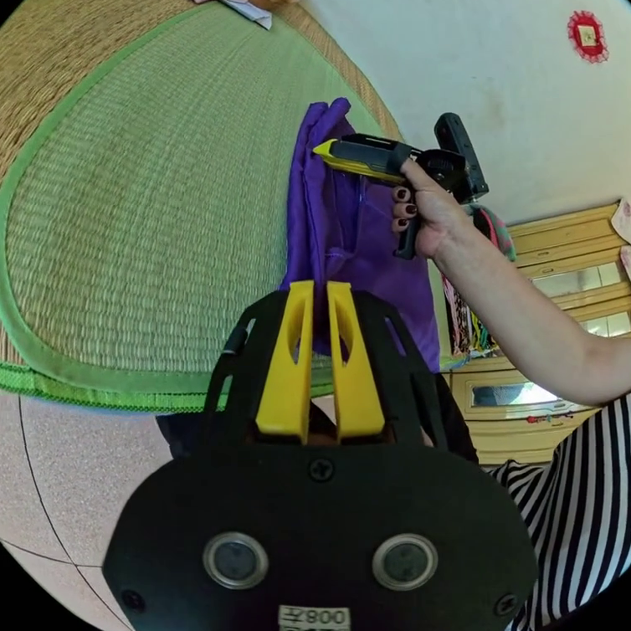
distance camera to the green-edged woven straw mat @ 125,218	4.9 inches
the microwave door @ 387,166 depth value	Not visible
